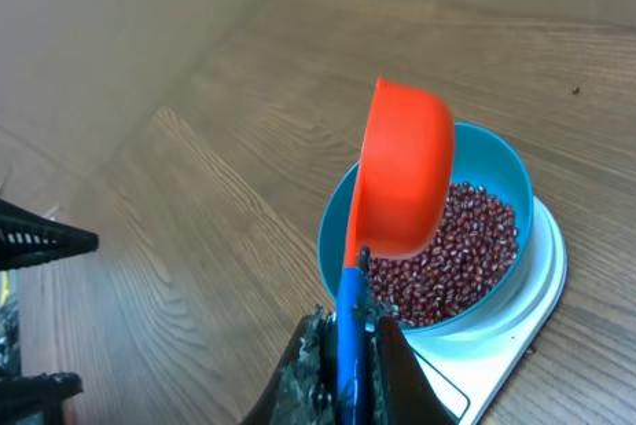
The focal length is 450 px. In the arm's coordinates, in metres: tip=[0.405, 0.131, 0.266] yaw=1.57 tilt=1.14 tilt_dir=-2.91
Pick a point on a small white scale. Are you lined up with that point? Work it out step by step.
Small white scale: pixel (469, 358)
Where the gripper would land, going straight down: (362, 339)
Offset right in the picture ≈ -0.041 m (measured parallel to the ground, though from here the point appears right of the landing spot)
Offset up in the picture ≈ 0.065 m (measured parallel to the ground, though from here the point appears below the landing spot)
Picture right, in the arm's axes = (cos(yaw), sin(yaw)) = (cos(1.57), sin(1.57)) = (0.001, 1.000)
Picture up, in the arm's axes = (-sin(yaw), cos(yaw)) = (-1.000, 0.001)
Move = offset right × picture right + offset up × picture up = -0.041 × (0.001, 1.000) + 0.065 × (-1.000, 0.001) = (-0.065, -0.041) m
New position = tip + move = (0.405, 0.131) + (-0.065, -0.041) = (0.340, 0.090) m
Length of the move = √((-0.065)² + (-0.041)²) = 0.077 m
Lined up (within 0.02 m)? 0.077 ≥ 0.02, so no
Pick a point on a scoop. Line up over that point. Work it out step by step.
Scoop: pixel (408, 149)
Where the gripper would land, going straight down: (362, 339)
Offset right in the picture ≈ 0.008 m
Offset up in the picture ≈ 0.062 m
Picture right, in the arm's axes = (cos(yaw), sin(yaw)) = (cos(1.57), sin(1.57)) = (0.001, 1.000)
Picture up, in the arm's axes = (-sin(yaw), cos(yaw)) = (-1.000, 0.001)
Move = offset right × picture right + offset up × picture up = 0.008 × (0.001, 1.000) + 0.062 × (-1.000, 0.001) = (-0.062, 0.008) m
New position = tip + move = (0.405, 0.131) + (-0.062, 0.008) = (0.343, 0.139) m
Length of the move = √((-0.062)² + 0.008²) = 0.063 m
Lined up before moving (within 0.02 m)? 0.063 ≥ 0.02, so no
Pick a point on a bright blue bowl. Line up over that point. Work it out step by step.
Bright blue bowl: pixel (486, 165)
Where the gripper would land, going straight down: (362, 339)
Offset right in the picture ≈ 0.005 m
Offset up in the picture ≈ 0.197 m
Picture right, in the arm's axes = (cos(yaw), sin(yaw)) = (cos(1.57), sin(1.57)) = (0.001, 1.000)
Picture up, in the arm's axes = (-sin(yaw), cos(yaw)) = (-1.000, 0.001)
Move = offset right × picture right + offset up × picture up = 0.005 × (0.001, 1.000) + 0.197 × (-1.000, 0.001) = (-0.197, 0.005) m
New position = tip + move = (0.405, 0.131) + (-0.197, 0.005) = (0.208, 0.136) m
Length of the move = √((-0.197)² + 0.005²) = 0.197 m
Lined up before moving (within 0.02 m)? 0.197 ≥ 0.02, so no
